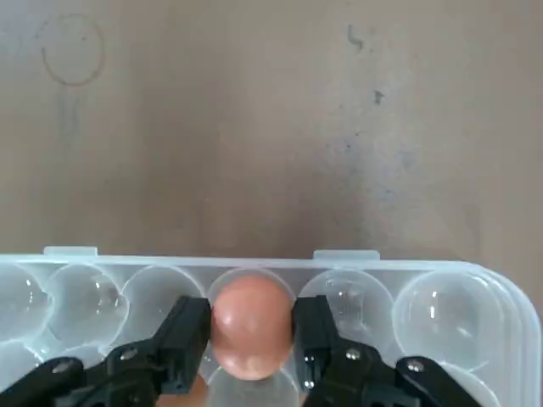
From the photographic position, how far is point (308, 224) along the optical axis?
0.618 ft

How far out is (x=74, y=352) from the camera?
191 mm

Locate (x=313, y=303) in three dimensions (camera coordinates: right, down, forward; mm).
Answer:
(16, 39, 133)

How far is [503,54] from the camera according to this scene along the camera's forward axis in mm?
169

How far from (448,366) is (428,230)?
6.9 cm

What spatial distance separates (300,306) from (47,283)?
15.1 centimetres

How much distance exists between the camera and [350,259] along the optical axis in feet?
0.495

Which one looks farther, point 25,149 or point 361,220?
point 25,149

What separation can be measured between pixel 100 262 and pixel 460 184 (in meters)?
0.196

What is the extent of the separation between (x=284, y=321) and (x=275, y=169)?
9.0cm

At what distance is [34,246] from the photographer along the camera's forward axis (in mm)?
215

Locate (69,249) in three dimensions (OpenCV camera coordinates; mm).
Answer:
(-109, 23, 174)

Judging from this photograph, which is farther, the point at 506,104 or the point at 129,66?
the point at 129,66

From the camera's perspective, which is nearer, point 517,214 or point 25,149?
point 517,214

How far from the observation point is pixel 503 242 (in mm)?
174

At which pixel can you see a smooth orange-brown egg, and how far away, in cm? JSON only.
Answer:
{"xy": [249, 321], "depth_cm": 12.5}

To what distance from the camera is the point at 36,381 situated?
84mm

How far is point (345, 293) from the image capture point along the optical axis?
0.559 ft
